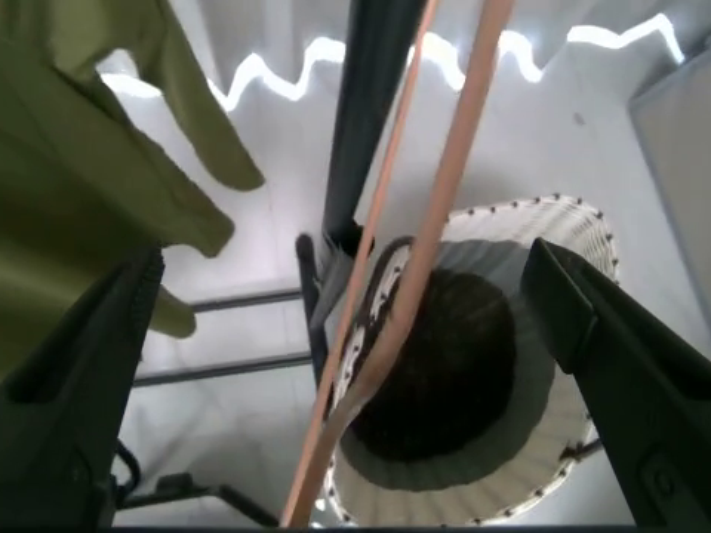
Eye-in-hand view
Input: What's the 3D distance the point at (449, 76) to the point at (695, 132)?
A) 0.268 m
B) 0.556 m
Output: B)
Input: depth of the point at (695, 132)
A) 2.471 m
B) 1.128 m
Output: B)
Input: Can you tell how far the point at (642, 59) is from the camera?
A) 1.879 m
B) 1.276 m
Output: B)
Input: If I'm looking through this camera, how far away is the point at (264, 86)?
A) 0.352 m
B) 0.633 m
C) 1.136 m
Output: C)
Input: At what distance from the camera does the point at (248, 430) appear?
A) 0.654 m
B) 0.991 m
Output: B)
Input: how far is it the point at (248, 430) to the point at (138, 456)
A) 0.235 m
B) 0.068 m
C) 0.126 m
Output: A)
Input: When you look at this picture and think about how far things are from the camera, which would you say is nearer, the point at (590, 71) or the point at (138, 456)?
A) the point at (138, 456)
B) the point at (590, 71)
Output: A)
